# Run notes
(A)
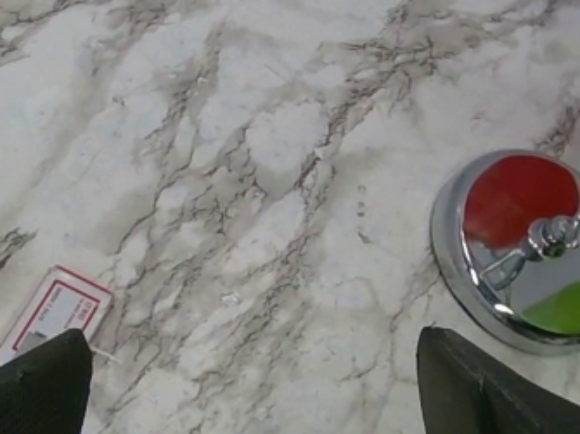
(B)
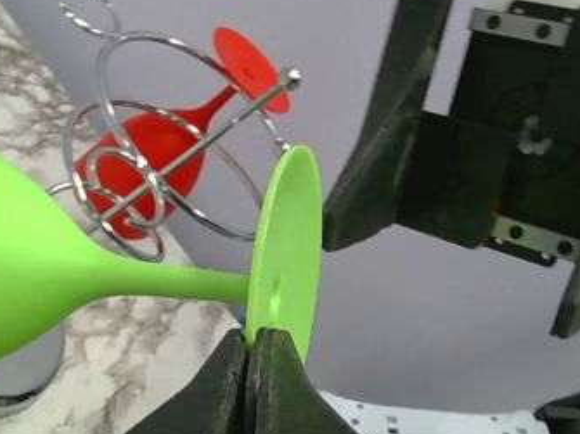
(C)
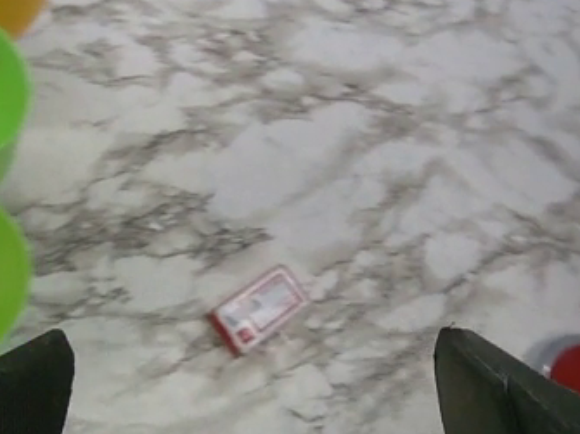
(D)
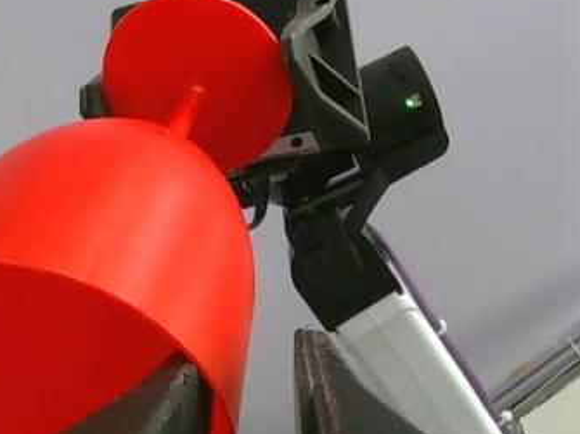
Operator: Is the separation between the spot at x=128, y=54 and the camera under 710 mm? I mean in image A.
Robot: yep
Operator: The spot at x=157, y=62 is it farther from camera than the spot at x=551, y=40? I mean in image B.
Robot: yep
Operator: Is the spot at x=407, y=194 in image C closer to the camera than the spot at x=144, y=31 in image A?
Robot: nope
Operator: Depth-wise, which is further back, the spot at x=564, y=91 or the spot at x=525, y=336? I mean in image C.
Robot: the spot at x=564, y=91
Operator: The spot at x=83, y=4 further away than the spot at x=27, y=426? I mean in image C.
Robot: yep
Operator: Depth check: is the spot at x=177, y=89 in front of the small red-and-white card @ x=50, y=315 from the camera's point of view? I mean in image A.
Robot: nope
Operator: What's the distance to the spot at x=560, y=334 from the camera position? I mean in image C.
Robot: 615 mm
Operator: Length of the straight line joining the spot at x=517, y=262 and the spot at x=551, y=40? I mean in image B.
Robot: 499 mm
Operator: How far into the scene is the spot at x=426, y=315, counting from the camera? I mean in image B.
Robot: 775 mm
